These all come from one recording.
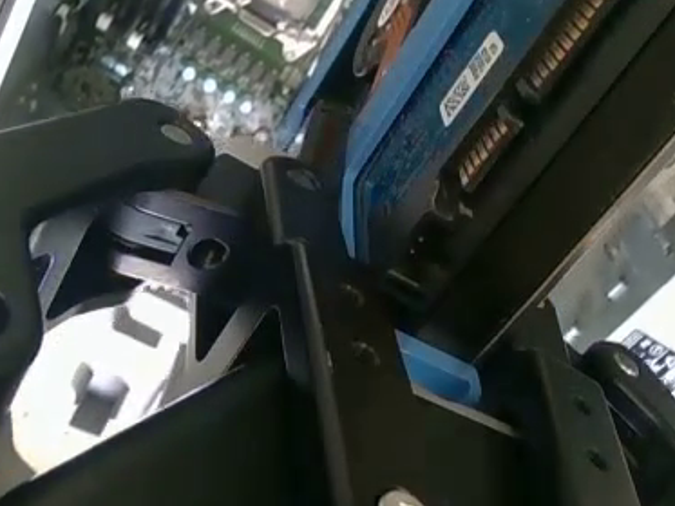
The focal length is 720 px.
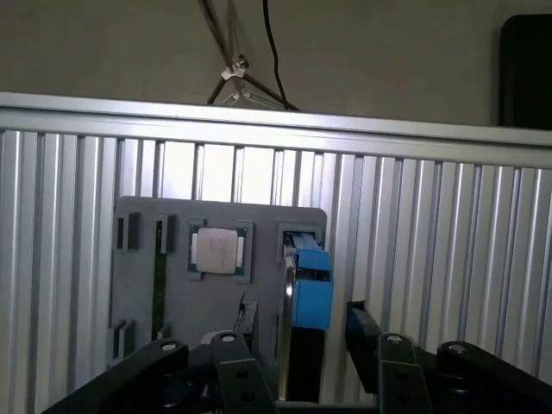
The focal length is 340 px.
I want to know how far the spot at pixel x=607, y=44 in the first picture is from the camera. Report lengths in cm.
8.7cm
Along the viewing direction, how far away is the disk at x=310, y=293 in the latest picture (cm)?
18.5cm
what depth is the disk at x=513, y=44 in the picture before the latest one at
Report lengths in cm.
9.8cm
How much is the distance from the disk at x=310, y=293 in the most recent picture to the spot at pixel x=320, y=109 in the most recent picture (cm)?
103.2cm
